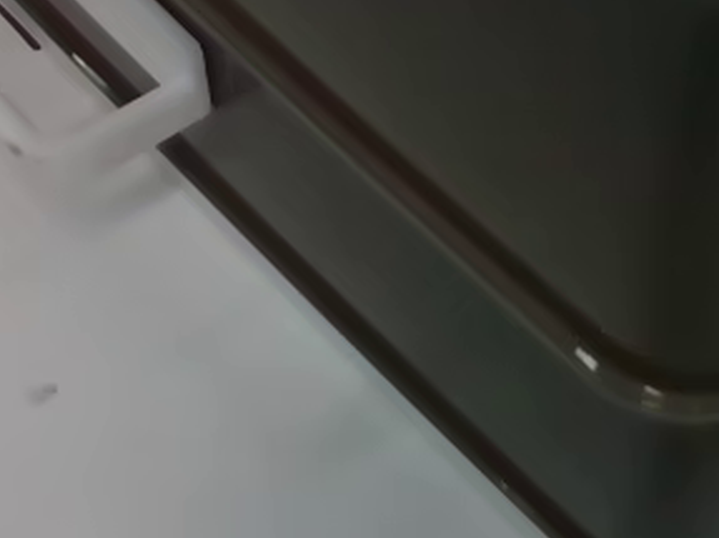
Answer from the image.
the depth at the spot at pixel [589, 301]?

Roughly 19 cm.

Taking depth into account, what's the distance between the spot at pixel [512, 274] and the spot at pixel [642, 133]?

Roughly 5 cm.

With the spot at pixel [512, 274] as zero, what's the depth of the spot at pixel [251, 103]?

Roughly 8 cm.

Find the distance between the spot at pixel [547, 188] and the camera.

Roughly 18 cm.

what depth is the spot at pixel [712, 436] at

Roughly 22 cm.

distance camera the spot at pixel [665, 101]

Roughly 15 cm.

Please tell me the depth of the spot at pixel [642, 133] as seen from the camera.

Roughly 16 cm.

